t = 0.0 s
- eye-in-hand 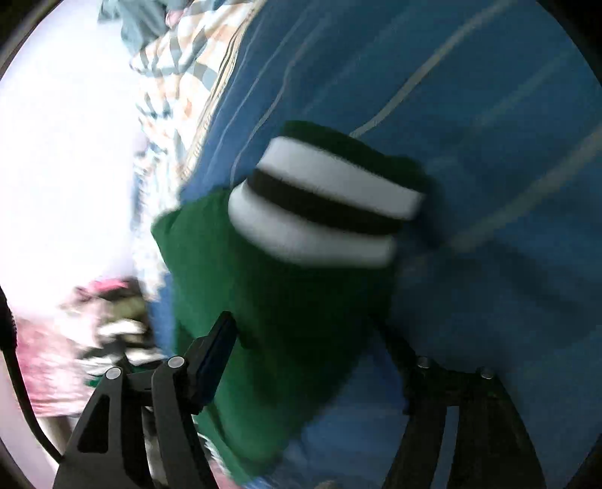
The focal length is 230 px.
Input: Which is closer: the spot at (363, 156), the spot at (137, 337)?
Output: The spot at (363, 156)
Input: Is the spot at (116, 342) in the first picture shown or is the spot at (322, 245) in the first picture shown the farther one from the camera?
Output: The spot at (116, 342) in the first picture shown
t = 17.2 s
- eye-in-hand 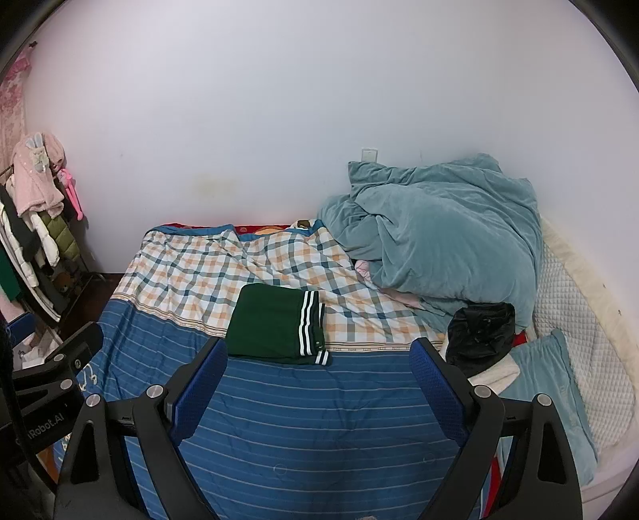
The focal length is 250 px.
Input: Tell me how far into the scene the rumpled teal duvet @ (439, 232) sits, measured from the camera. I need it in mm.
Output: 696 millimetres
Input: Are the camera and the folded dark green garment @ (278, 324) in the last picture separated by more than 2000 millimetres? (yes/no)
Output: No
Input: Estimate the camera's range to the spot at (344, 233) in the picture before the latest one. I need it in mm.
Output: 84 millimetres
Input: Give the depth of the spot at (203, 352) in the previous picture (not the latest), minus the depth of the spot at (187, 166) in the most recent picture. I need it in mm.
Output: -959 millimetres
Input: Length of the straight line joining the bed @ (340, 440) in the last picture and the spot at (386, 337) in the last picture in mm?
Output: 379 millimetres
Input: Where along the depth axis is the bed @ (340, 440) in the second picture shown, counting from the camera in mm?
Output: 546 millimetres
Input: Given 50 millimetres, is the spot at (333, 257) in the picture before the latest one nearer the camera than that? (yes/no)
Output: No
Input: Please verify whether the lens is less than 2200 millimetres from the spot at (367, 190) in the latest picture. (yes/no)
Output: Yes
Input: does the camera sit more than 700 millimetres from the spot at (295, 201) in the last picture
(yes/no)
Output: Yes
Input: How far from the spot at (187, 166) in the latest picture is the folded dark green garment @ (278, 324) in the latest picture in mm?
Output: 936 millimetres
